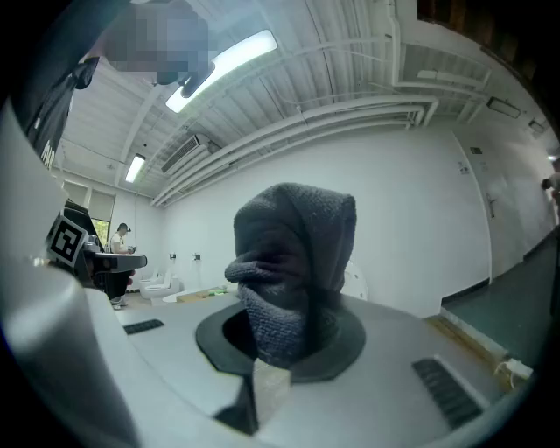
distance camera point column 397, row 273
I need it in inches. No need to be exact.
41 inches
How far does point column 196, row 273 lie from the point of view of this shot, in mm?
2174 millimetres
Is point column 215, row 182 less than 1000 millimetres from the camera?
no
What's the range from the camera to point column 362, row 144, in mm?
1377 millimetres
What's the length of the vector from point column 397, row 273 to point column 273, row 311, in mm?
1577 millimetres
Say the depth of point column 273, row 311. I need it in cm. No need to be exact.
7 centimetres
